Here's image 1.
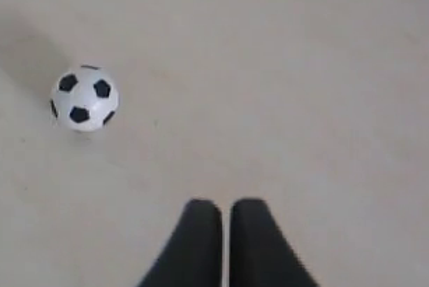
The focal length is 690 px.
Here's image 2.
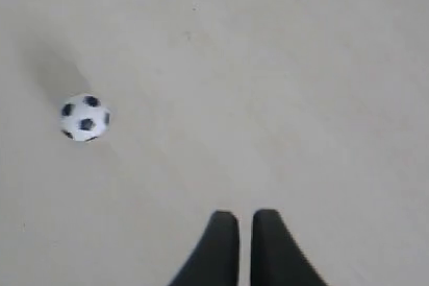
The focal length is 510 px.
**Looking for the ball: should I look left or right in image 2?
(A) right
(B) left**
B

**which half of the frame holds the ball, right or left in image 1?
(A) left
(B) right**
A

